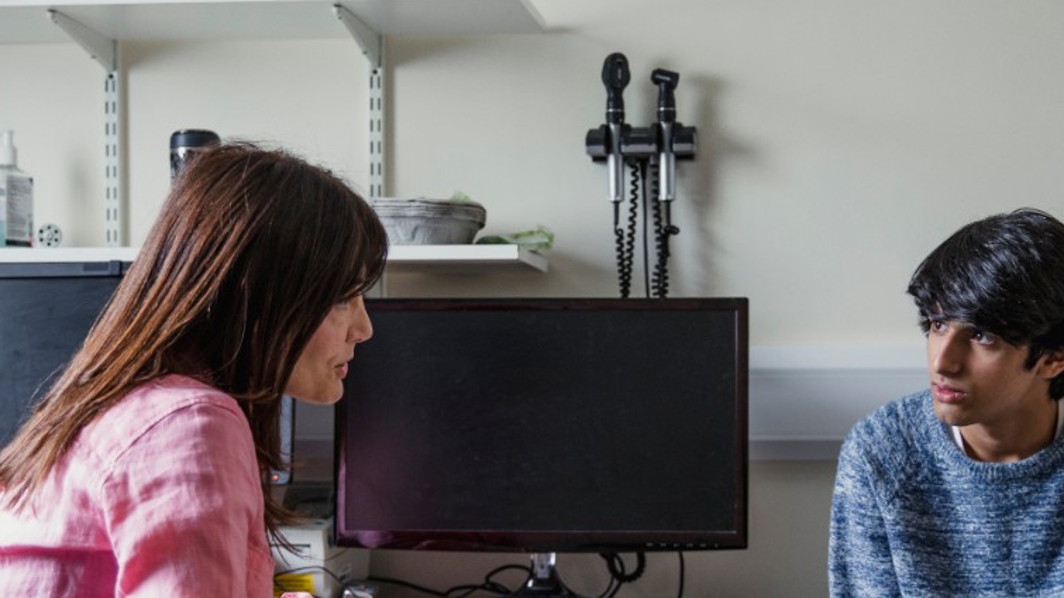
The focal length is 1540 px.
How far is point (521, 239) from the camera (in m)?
2.314
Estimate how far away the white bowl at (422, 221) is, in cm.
222.7
